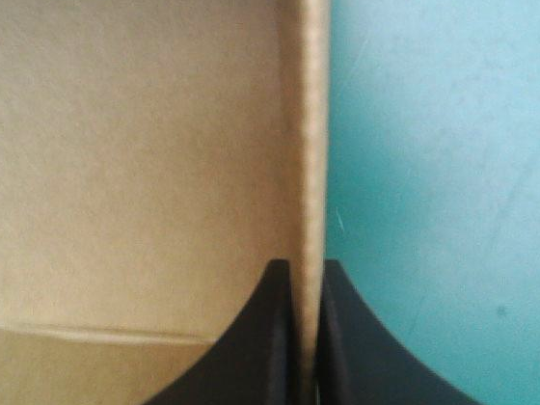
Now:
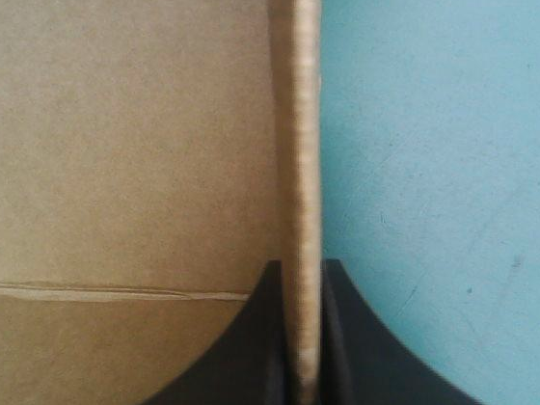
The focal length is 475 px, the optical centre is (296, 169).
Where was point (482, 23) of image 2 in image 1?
out of view
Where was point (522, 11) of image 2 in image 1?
out of view
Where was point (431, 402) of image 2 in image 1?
on the gripper
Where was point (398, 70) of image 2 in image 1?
out of view
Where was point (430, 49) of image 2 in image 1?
out of view
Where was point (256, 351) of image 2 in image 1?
on the gripper
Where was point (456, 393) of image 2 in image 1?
on the gripper
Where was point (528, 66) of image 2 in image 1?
out of view
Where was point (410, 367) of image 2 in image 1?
on the gripper
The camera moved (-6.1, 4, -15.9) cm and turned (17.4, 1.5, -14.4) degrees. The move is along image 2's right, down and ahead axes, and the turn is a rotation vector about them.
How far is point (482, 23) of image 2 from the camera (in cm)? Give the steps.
Match in image 1: out of view, so can't triangulate
Depth by eye ≈ 36.4 cm
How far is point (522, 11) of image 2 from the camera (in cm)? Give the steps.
Match in image 1: out of view, so can't triangulate
Depth by eye ≈ 36.3 cm
